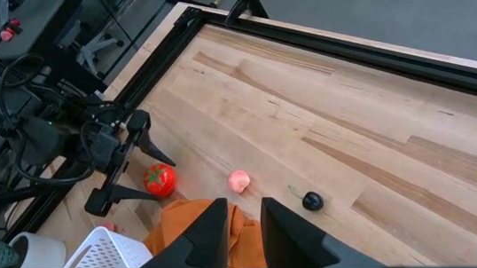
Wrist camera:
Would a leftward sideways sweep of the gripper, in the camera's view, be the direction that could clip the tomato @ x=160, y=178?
yes
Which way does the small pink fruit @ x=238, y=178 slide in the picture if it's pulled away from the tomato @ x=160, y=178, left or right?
right
